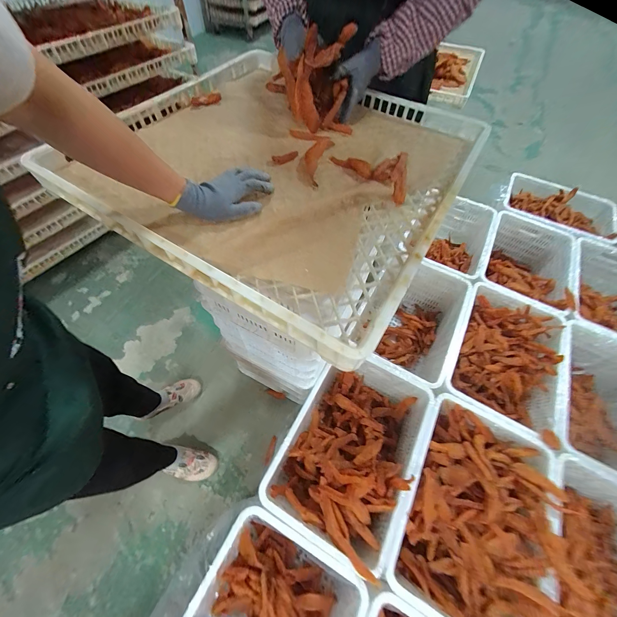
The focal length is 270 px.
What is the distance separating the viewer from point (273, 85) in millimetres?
764

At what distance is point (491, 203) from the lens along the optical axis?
1.41 metres

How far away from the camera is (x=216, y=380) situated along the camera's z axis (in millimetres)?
1154

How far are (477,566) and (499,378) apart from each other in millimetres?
575

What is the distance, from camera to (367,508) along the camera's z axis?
723mm

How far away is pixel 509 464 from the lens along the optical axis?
813mm

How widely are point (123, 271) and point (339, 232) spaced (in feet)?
4.57

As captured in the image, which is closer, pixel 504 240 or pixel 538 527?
pixel 538 527

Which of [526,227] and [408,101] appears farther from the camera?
[526,227]

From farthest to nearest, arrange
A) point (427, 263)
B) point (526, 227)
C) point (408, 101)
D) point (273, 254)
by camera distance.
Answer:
point (526, 227), point (427, 263), point (408, 101), point (273, 254)

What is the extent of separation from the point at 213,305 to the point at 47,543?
0.98 m

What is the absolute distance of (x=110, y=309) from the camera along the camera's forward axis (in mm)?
1313

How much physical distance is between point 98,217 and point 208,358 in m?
0.82

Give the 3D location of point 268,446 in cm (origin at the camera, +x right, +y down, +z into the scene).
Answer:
(-14.9, 52.1, 101.7)

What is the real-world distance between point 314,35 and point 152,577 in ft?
5.01

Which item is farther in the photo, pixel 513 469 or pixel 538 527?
pixel 513 469

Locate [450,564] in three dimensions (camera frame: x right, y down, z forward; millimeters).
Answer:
(371, 672, 708)

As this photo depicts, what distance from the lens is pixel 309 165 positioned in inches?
22.73

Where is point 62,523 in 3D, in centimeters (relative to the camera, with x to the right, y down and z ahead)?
(-82.1, 72.0, 90.4)

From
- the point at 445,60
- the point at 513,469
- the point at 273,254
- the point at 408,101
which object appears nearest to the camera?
the point at 273,254

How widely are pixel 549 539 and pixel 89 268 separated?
6.803 ft

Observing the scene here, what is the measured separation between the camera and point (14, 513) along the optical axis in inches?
16.27

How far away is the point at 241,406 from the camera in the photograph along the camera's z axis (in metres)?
1.11
